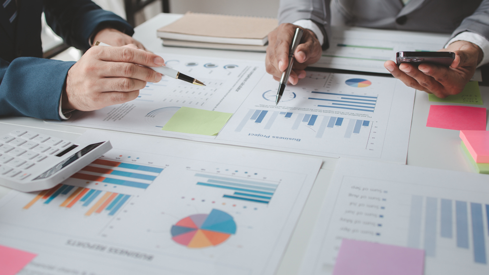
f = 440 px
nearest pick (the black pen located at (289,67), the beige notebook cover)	The black pen.
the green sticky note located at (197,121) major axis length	7.5 cm.
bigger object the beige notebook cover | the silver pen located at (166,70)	The beige notebook cover.
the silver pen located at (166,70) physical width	0.9 cm.
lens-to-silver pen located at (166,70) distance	51.8 cm.
